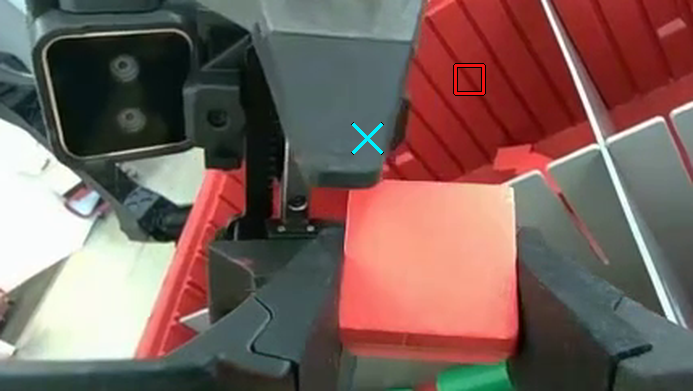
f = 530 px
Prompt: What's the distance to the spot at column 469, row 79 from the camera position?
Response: 0.47 meters

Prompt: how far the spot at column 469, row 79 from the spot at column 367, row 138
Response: 0.39 meters

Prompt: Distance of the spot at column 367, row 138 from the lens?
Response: 0.10 meters

